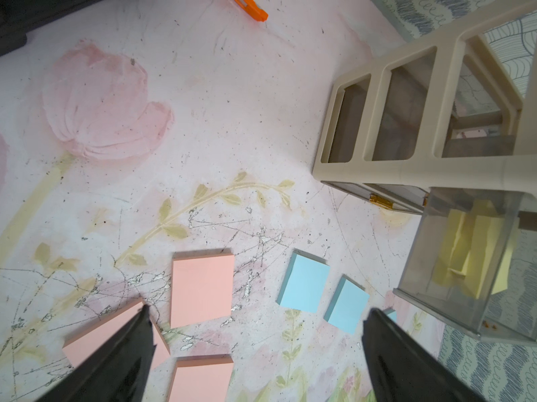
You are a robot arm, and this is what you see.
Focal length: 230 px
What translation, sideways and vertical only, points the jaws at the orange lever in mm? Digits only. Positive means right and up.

+2, +148

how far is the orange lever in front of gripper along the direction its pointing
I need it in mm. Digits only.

284

